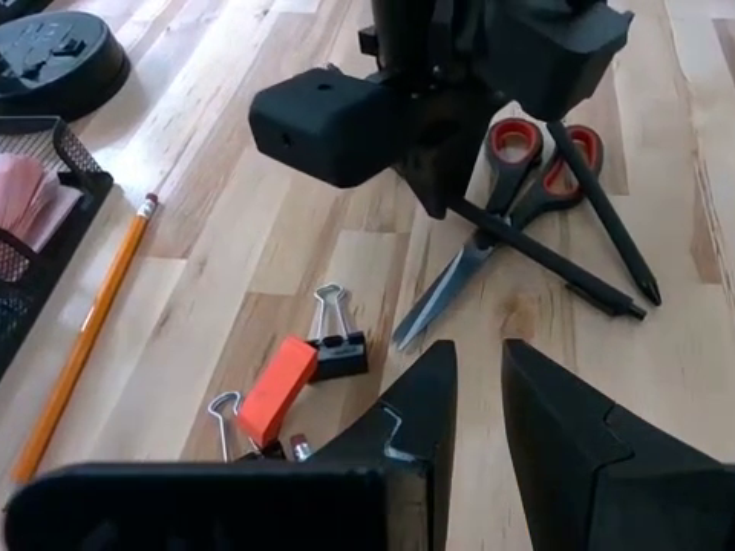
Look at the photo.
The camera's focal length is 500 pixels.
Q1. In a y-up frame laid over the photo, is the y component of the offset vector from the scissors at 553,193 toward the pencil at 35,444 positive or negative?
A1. negative

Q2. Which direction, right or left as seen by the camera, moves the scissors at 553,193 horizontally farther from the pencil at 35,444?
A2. right

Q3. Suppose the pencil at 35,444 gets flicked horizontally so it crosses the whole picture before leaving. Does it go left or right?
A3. right

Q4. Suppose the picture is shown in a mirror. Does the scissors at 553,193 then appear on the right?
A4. no

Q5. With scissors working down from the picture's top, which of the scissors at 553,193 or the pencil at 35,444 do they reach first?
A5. the scissors

